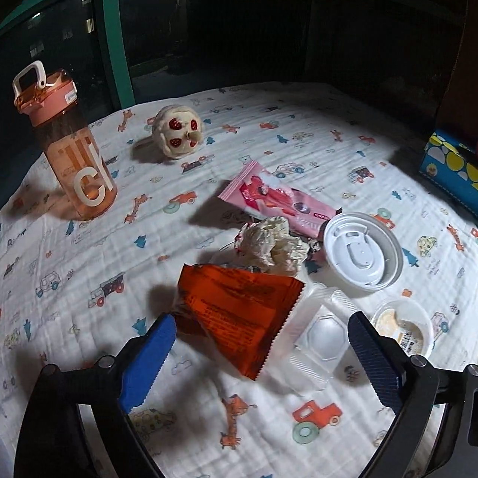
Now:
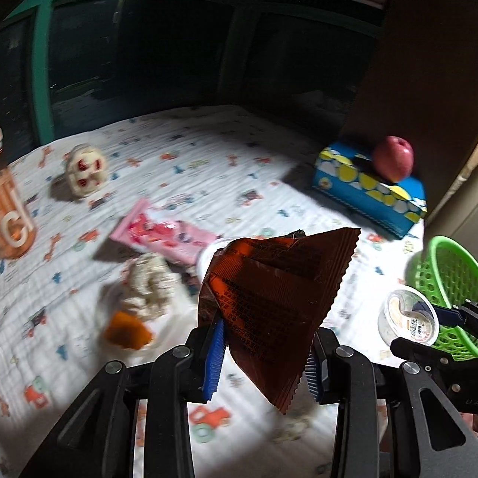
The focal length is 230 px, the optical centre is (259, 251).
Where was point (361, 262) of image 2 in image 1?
[467, 256]
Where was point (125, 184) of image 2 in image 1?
[222, 149]
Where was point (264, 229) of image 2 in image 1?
[381, 209]
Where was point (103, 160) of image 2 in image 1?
[199, 122]
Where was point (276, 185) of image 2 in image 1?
[385, 165]
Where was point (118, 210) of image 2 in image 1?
[217, 174]
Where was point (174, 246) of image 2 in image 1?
[293, 215]
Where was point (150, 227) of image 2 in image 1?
[264, 192]
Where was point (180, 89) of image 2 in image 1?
[269, 63]
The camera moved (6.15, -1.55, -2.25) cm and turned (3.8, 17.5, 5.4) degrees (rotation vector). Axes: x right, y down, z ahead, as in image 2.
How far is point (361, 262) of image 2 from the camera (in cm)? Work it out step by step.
Match in image 1: (467, 256)
Lens distortion: too large to triangulate
Estimated depth ≈ 33.7 cm
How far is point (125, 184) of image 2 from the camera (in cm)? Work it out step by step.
Match in image 1: (222, 149)
Lens distortion: too large to triangulate
Estimated depth ≈ 34.6 cm
